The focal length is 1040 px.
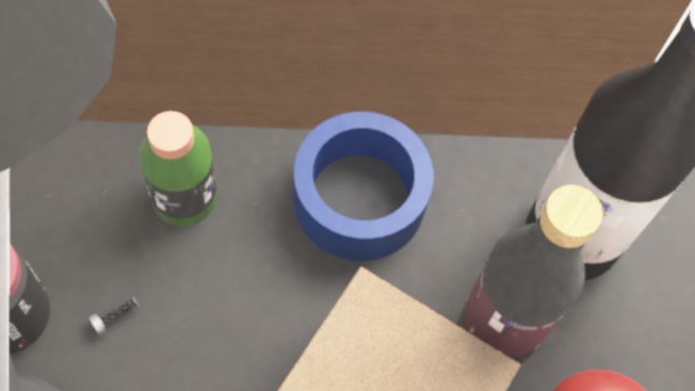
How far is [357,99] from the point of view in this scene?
147.4cm

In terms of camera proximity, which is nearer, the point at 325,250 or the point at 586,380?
the point at 586,380

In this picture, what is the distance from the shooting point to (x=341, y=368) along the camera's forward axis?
67.3 cm

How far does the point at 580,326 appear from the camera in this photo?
0.782 m

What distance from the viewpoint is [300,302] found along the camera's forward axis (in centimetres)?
77.8

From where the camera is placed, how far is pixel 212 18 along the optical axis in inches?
50.82

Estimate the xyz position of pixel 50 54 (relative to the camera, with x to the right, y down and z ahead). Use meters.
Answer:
(-0.067, -0.032, 0.236)

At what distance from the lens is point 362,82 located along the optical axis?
1430 millimetres

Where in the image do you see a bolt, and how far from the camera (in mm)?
[111,315], 755 mm

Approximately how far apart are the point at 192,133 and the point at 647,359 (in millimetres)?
372

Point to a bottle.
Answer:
[646, 131]

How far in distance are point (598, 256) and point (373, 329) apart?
0.589 feet

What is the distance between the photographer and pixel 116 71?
1.413 m

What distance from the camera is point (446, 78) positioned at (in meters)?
1.416

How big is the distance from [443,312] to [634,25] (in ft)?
2.150

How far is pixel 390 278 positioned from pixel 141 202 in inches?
7.90

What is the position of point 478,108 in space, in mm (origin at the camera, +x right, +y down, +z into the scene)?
(187, -125, 1492)
